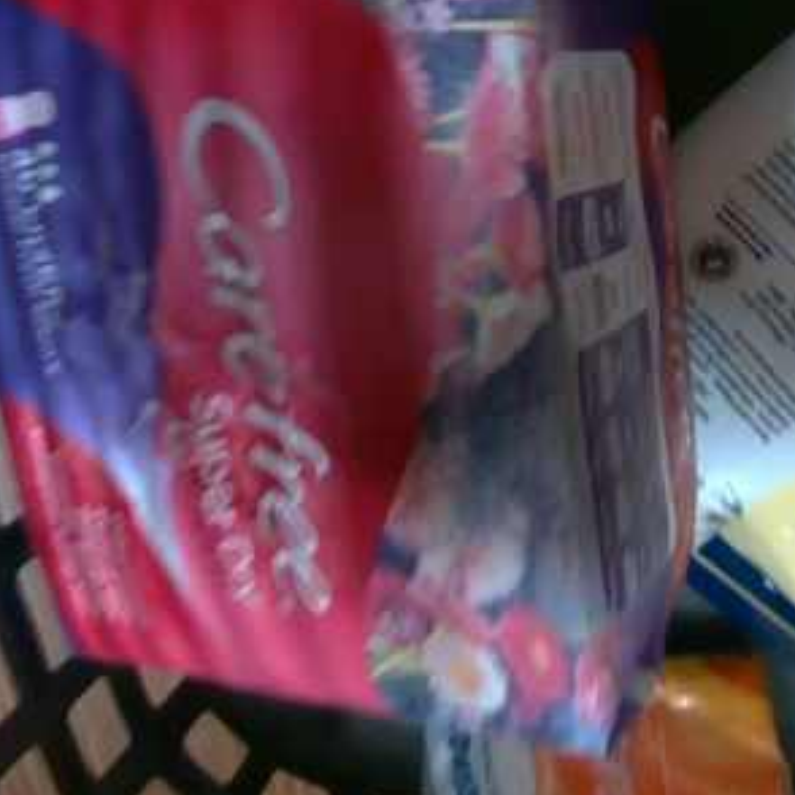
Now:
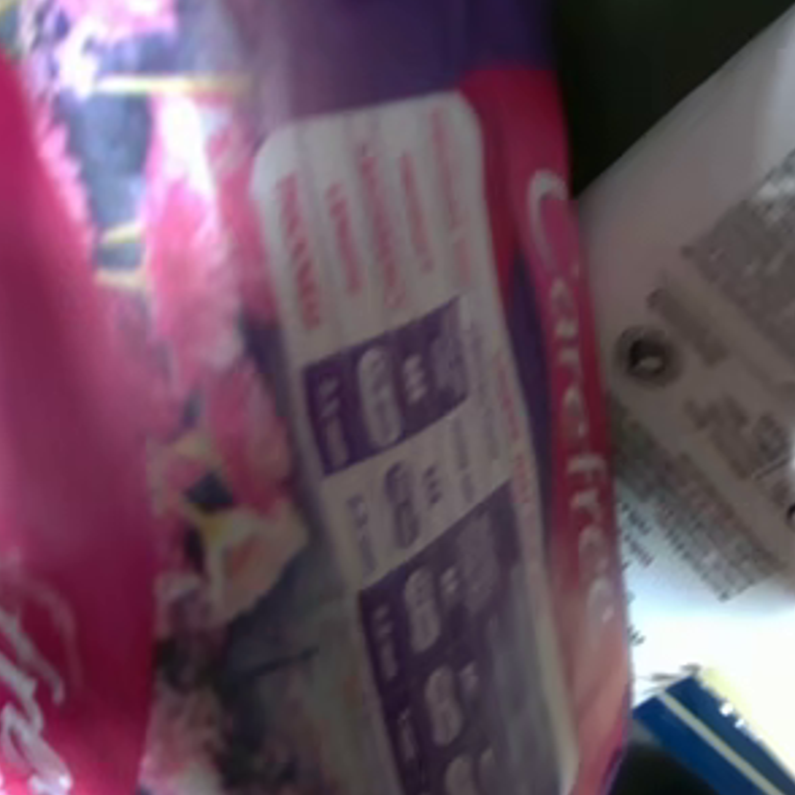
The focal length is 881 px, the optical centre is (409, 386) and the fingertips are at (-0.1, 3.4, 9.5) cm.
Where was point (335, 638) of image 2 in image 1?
[563, 381]
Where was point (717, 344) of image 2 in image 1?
[765, 244]
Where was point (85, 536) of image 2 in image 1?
[377, 331]
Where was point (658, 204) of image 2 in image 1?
[726, 144]
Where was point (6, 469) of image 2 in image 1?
[316, 291]
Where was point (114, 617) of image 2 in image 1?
[392, 393]
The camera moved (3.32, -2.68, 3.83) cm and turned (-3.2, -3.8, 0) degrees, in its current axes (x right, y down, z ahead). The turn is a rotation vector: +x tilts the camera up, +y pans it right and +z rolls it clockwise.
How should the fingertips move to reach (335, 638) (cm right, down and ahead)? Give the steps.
Match in image 1: (563, 381)
Lens distortion: small
With the camera's turn undone = (563, 381) rotated by (3.2, 3.8, 0) degrees = (624, 331)
Disparity in y = 331 − 638 = -307 px
Pixels from centre = 331 − 386 = -55 px
Depth = (focal length × move down − pixels from centre × move ahead) ÷ disparity = (881 × (-2.68) − (-55) × 3.83) ÷ (-307) = (-2361.08 − (-210.65)) ÷ (-307) = -2150.43 ÷ (-307) = 7.0 cm
Right of the camera = (x − centre x) × depth ÷ focal length = (335 − 409) × 7.0 ÷ 881 = -0.6 cm
Down from the camera = (y − centre y) × depth ÷ focal length = (638 − 386) × 7.0 ÷ 881 = 2.0 cm
From the fingertips = (right, down, depth) − fingertips = (-0.6, 2.0, 7.0) − (-0.1, 3.4, 9.5) = (-0.5, -1.4, -2.5) cm
Between the fingers? no
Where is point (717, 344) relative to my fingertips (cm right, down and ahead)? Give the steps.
Match in image 1: (765, 244)
Lens distortion: small
With the camera's turn undone = (765, 244) rotated by (3.2, 3.8, 0) degrees = (839, 188)
Disparity in y = 188 − 344 = -156 px
Pixels from centre = 188 − 386 = -198 px
Depth = (focal length × move down − pixels from centre × move ahead) ÷ disparity = (881 × (-2.68) − (-198) × 3.83) ÷ (-156) = (-2361.08 − (-758.34)) ÷ (-156) = -1602.74 ÷ (-156) = 10.3 cm
Right of the camera = (x − centre x) × depth ÷ focal length = (717 − 409) × 10.3 ÷ 881 = 3.6 cm
Down from the camera = (y − centre y) × depth ÷ focal length = (344 − 386) × 10.3 ÷ 881 = -0.5 cm
From the fingertips = (right, down, depth) − fingertips = (3.6, -0.5, 10.3) − (-0.1, 3.4, 9.5) = (3.7, -3.9, 0.8) cm
Between the fingers? no
